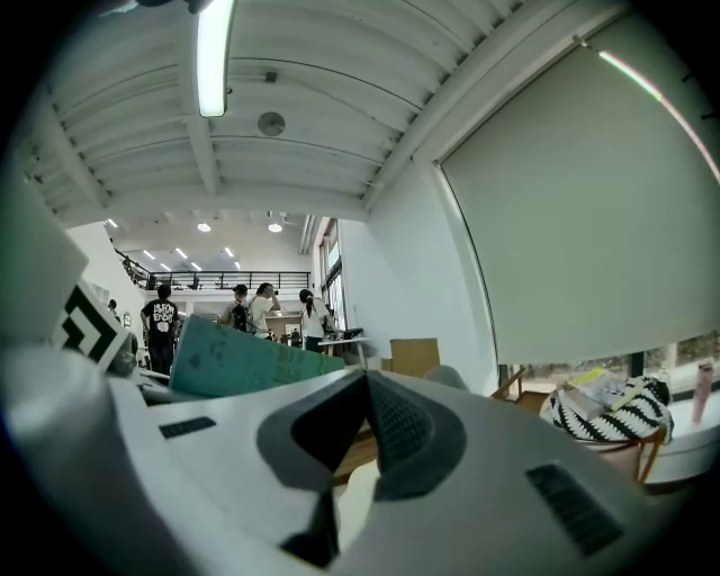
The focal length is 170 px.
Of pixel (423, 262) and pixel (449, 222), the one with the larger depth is pixel (423, 262).
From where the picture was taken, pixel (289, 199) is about 1.82 m away.
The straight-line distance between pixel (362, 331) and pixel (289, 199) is 2.05 m.
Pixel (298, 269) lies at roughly 6.95 m from the camera.
